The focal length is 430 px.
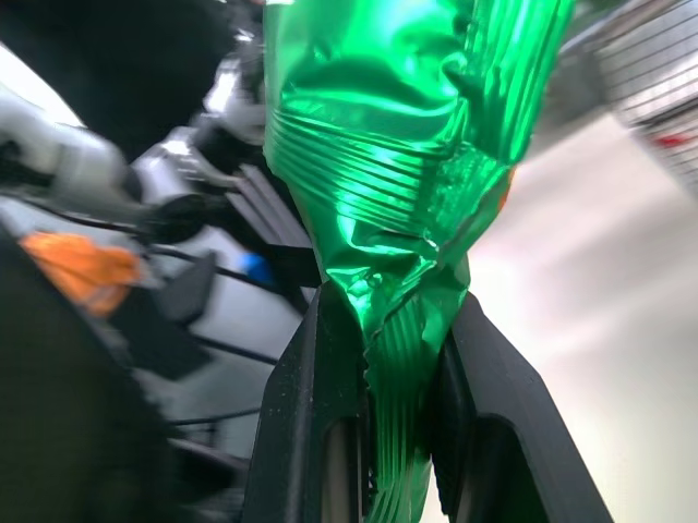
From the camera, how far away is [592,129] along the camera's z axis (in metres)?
0.390

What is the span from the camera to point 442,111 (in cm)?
6.4

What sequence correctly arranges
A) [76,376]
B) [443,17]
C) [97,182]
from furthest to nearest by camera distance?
[97,182] → [76,376] → [443,17]

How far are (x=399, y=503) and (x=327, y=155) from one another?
6.0 centimetres

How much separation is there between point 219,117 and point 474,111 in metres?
0.320

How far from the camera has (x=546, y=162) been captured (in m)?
0.397

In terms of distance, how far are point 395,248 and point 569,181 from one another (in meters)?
0.357

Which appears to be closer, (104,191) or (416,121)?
(416,121)

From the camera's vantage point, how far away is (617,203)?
0.318 metres

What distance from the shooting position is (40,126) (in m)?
0.307

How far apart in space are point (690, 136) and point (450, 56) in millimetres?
361

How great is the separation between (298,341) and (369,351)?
0.012m

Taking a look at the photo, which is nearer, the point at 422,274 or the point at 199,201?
the point at 422,274

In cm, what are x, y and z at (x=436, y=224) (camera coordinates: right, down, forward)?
(1.4, -0.6, 6.6)

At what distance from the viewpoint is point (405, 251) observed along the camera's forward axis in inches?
2.54

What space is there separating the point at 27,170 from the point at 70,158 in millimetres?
29

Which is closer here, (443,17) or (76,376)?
(443,17)

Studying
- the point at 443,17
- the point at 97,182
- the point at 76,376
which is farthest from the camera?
the point at 97,182

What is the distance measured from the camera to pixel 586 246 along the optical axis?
30.7 cm

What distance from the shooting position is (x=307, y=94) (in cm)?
7.3

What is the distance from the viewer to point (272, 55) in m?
0.081

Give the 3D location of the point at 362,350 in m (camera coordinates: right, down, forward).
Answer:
(0.003, 0.013, 0.065)

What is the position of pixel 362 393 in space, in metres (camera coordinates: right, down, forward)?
(0.003, 0.019, 0.061)
